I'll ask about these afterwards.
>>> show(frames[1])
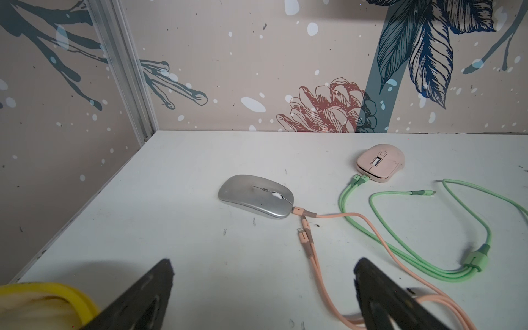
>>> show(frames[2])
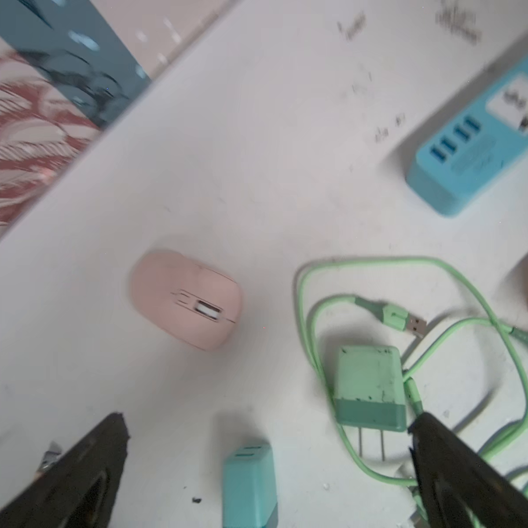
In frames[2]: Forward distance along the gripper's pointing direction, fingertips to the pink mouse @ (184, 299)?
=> 5.0 inches
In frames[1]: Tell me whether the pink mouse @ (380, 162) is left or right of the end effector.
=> right
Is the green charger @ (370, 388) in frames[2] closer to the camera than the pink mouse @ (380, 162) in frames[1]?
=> yes
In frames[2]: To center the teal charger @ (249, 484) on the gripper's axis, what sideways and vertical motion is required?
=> 0.4 inches left, 4.2 inches down
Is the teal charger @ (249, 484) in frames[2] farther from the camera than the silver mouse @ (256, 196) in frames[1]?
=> no
